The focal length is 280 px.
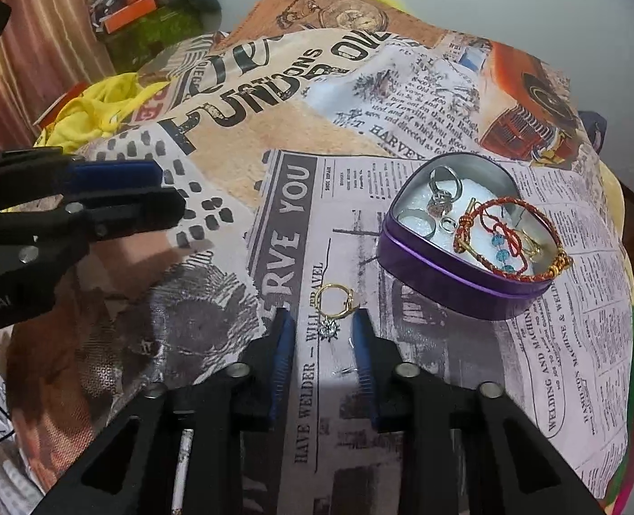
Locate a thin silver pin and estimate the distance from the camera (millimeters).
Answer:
(349, 369), 113 millimeters

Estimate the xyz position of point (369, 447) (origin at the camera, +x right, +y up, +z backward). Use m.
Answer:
(0.021, -0.076, -0.091)

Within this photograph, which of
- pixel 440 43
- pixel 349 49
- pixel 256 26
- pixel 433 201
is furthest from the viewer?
pixel 440 43

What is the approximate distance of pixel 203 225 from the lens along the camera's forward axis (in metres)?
0.138

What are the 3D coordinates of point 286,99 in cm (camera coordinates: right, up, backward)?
(-2.6, 13.0, -20.2)

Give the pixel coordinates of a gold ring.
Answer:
(335, 299)

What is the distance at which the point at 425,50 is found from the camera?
0.233m

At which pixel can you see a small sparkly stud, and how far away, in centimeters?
(328, 328), 12.4 centimeters

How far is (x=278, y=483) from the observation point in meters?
0.080

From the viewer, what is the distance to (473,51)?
413 millimetres

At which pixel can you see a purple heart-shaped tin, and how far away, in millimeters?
(457, 285), 114 millimeters

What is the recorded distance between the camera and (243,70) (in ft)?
0.846

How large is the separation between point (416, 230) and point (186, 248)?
0.368 feet

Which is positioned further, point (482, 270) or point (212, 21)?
point (212, 21)

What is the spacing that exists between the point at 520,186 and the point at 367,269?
0.503 ft

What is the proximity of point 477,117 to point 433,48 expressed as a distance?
0.390 metres

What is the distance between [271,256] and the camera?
145mm

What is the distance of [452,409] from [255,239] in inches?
4.86

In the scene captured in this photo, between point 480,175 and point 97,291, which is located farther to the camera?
point 480,175

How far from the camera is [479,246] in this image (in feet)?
0.408

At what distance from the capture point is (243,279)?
134 mm
